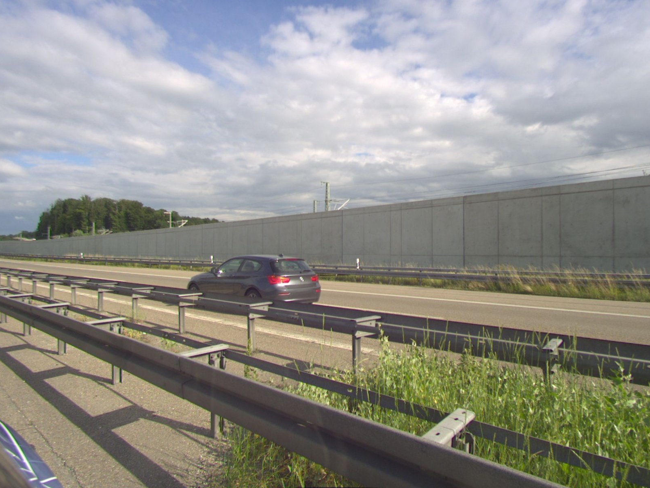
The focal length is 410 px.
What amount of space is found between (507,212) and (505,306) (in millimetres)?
13079

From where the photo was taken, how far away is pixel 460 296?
15304mm

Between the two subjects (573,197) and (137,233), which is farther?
(137,233)

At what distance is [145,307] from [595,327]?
11.0m

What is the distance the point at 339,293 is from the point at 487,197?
19415 millimetres

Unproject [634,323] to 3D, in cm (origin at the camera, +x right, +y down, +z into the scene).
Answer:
(681, 169, 871)

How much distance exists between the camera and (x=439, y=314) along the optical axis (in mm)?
10222

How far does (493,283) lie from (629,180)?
8734mm

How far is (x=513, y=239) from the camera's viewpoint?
23055 mm

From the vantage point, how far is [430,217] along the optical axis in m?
26.7

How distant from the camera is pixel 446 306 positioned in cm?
1193

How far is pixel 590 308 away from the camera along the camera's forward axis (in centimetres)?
1141

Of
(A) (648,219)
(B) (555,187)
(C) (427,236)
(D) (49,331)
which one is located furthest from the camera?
(C) (427,236)

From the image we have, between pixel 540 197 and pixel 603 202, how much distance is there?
2960 millimetres

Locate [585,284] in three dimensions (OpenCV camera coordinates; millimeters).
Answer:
(10137, 1509, 15484)

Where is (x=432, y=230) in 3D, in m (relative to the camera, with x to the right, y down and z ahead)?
(7.12, -0.88, 26.64)

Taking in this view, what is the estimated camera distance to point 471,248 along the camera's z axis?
24750 mm

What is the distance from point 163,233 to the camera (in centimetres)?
5055

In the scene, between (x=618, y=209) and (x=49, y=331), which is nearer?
(x=49, y=331)

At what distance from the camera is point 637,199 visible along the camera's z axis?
63.0 feet

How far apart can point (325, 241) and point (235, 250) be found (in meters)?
12.3

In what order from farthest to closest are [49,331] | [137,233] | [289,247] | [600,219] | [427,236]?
[137,233]
[289,247]
[427,236]
[600,219]
[49,331]

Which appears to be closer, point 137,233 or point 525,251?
point 525,251
